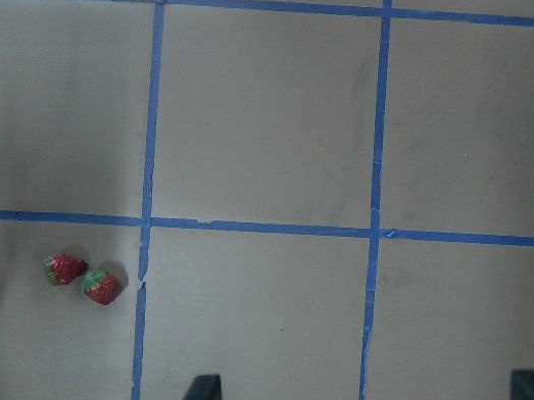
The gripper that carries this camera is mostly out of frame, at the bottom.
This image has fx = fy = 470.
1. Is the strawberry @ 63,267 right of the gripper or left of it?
left
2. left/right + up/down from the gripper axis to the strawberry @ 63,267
283 mm left and 31 mm down
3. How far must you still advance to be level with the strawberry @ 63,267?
316 mm
